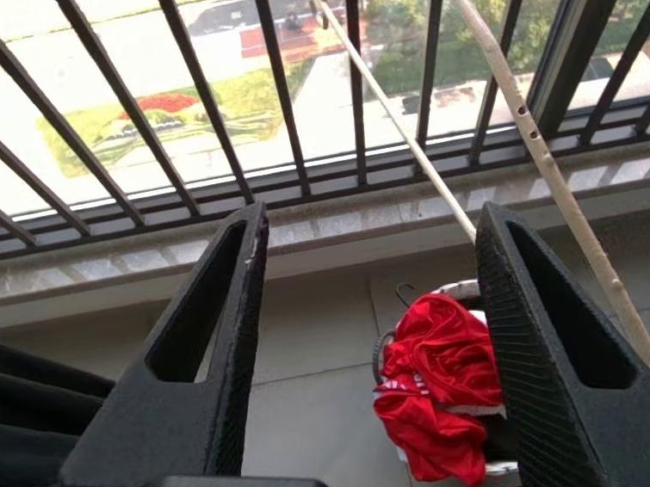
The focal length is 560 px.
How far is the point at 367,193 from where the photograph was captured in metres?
1.309

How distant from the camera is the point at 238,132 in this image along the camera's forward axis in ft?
3.595

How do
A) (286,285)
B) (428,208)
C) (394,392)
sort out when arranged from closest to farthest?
1. (394,392)
2. (428,208)
3. (286,285)

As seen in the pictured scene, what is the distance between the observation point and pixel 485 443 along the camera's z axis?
1046 mm

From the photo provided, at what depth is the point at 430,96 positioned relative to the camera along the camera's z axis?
3.426 feet

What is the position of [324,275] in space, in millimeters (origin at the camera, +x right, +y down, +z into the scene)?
(-5, 83, 1515)

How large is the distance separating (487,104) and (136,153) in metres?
0.687

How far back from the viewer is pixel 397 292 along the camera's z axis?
1.496m

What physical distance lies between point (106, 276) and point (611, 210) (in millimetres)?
1236

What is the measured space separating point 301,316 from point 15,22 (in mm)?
942

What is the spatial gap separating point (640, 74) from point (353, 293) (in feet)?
2.698

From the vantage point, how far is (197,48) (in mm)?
884

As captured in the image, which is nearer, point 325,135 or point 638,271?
point 325,135

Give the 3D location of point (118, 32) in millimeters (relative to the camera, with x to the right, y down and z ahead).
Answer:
(-306, -313, 832)

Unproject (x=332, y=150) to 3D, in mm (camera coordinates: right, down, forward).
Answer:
(15, -202, 1216)

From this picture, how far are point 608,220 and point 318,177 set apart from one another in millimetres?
787

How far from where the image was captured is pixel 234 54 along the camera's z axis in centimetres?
91.3

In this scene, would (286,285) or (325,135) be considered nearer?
(325,135)

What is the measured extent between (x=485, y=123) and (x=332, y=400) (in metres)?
0.749

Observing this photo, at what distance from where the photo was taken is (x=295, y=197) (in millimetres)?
1262

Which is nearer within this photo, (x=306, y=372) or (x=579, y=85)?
(x=579, y=85)

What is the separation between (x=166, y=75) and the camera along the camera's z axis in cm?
92.6

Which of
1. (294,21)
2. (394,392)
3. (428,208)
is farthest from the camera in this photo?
(428,208)
